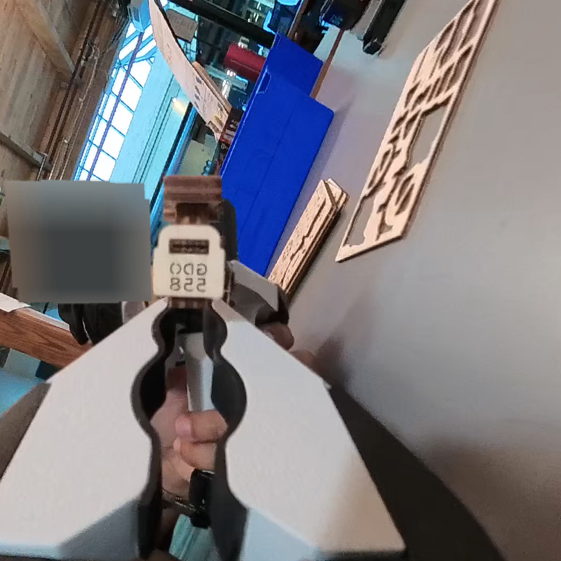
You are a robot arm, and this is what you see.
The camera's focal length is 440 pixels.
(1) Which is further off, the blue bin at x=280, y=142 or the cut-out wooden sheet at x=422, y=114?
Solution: blue bin
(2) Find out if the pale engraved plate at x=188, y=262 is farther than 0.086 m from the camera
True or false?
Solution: True
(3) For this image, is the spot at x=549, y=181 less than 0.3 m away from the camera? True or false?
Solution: True
